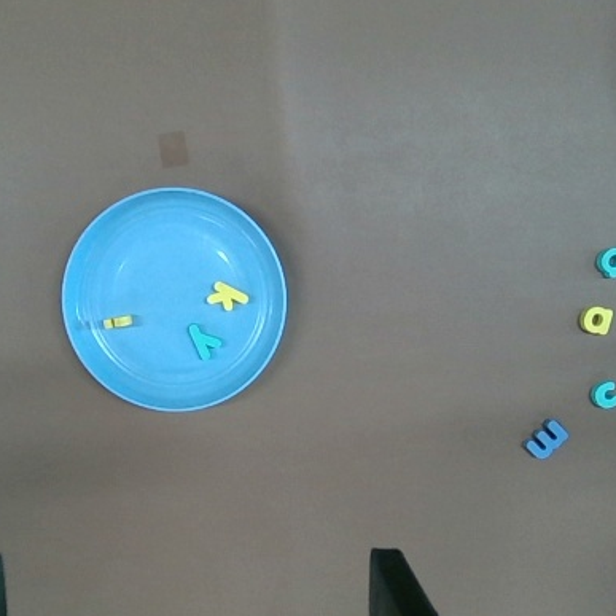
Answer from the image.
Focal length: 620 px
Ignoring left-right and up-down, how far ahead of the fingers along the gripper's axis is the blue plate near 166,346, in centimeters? It's 40.4 centimeters.
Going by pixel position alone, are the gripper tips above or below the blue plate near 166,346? In the photo, the gripper tips are below the blue plate near 166,346.
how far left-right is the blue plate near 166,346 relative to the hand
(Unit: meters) About 0.048 meters to the left.
